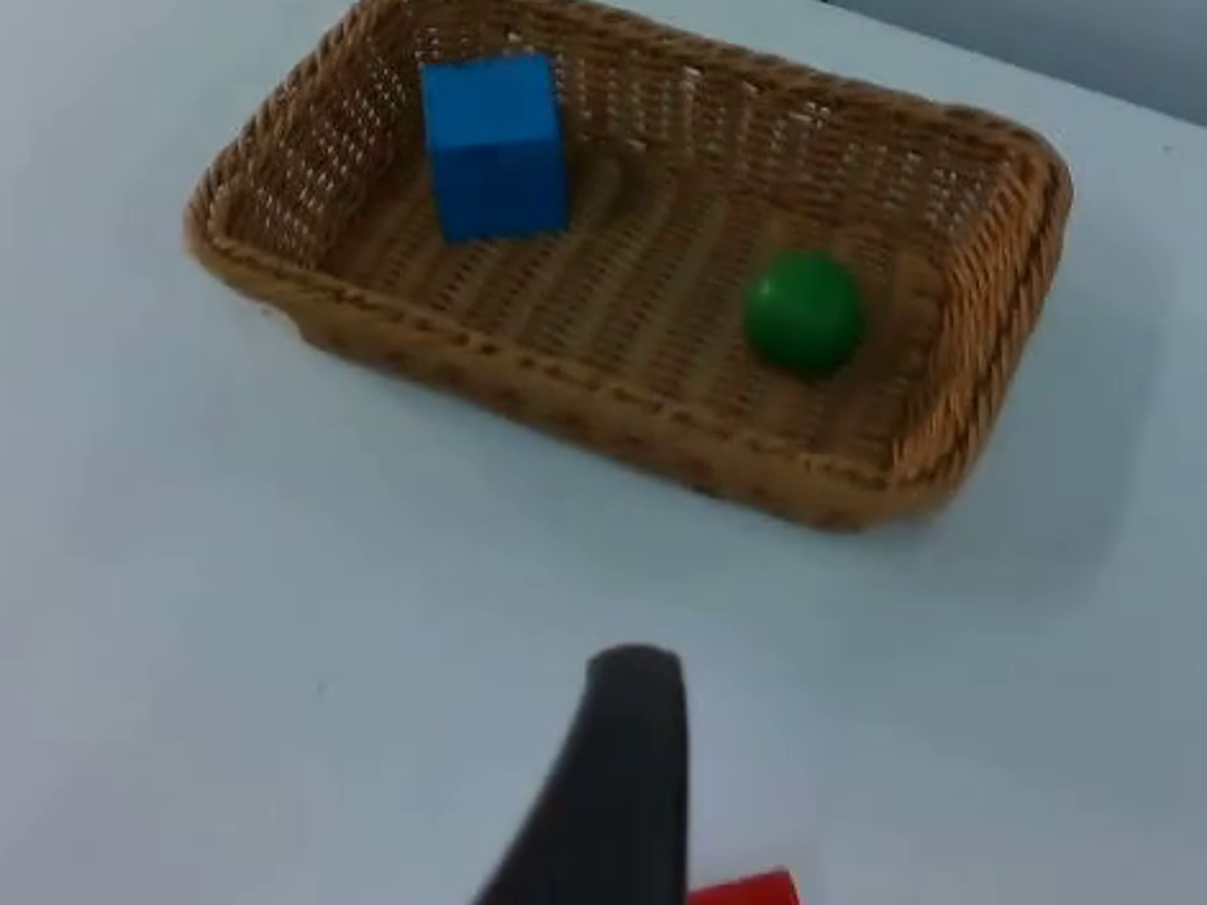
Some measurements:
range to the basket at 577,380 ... 50.5 centimeters
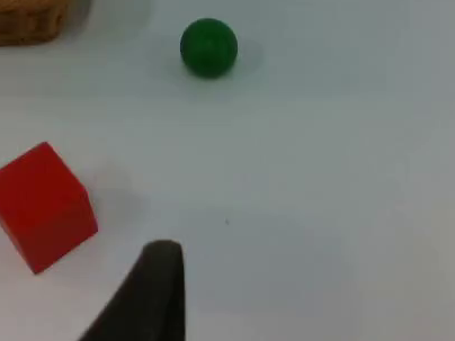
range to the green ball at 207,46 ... 50.3 centimeters
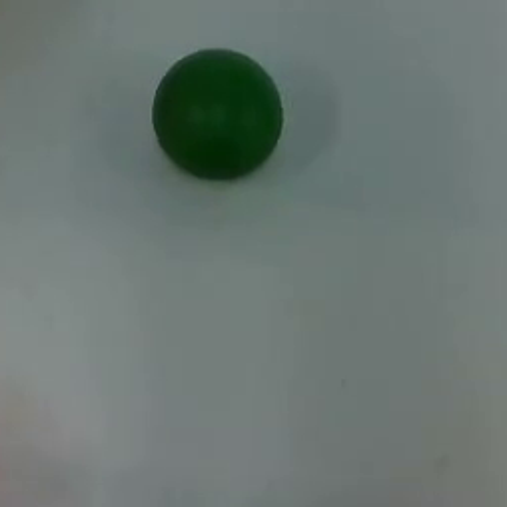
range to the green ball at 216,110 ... 39.5 centimeters
